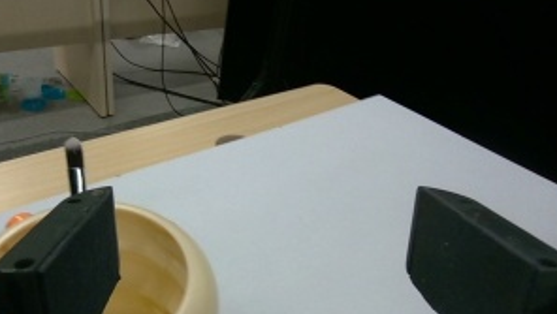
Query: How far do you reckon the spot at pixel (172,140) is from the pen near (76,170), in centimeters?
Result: Around 28.2cm.
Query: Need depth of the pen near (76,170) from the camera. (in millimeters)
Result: Somewhere near 170mm.
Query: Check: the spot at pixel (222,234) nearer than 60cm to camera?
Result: Yes.
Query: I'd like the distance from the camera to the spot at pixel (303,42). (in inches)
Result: The camera is 53.7in from the spot at pixel (303,42).
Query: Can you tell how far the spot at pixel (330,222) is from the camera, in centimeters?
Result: 35.3cm.
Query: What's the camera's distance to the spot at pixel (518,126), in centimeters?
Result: The camera is 92.0cm from the spot at pixel (518,126).
